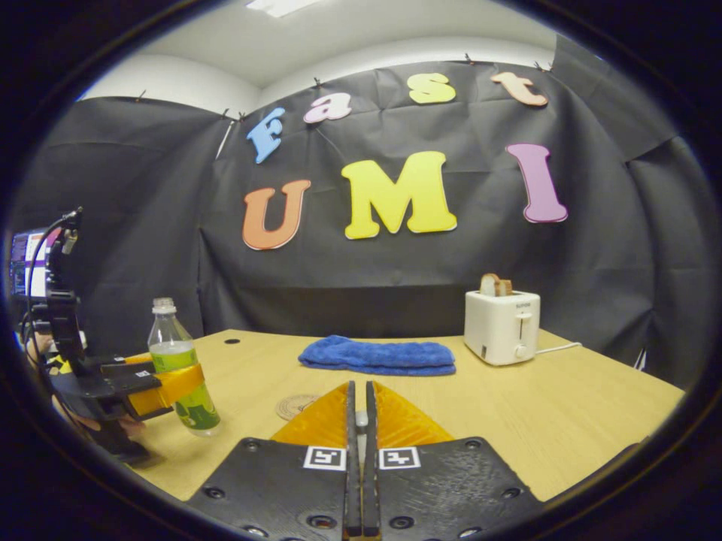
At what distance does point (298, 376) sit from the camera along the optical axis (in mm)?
453

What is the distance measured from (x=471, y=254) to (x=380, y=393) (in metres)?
0.61

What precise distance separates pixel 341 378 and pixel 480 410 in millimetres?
278

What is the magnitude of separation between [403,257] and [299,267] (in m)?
0.36

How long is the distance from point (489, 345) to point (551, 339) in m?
0.25

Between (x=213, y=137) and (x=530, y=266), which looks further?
(x=213, y=137)

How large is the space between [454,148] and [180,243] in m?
1.22

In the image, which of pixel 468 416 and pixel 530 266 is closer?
pixel 468 416

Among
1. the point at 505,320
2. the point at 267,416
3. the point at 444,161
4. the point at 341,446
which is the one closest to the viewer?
the point at 341,446

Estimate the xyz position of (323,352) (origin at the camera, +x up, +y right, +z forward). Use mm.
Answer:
(-216, -88, 532)

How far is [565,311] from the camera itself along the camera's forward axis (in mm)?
517

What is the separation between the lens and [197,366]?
0.21m

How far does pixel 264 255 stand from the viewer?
0.88 m

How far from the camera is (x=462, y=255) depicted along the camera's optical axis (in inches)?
25.40

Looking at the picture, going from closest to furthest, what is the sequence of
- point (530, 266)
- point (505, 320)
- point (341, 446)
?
point (341, 446), point (505, 320), point (530, 266)

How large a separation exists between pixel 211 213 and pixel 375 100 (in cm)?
97.9

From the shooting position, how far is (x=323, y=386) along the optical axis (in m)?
0.41

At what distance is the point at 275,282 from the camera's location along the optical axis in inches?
33.18

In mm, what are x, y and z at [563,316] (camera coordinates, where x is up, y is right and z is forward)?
(-152, 606, 521)

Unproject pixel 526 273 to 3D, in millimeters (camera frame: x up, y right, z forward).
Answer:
(-5, 475, 579)

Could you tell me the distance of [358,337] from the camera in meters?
0.74

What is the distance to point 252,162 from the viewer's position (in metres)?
1.01
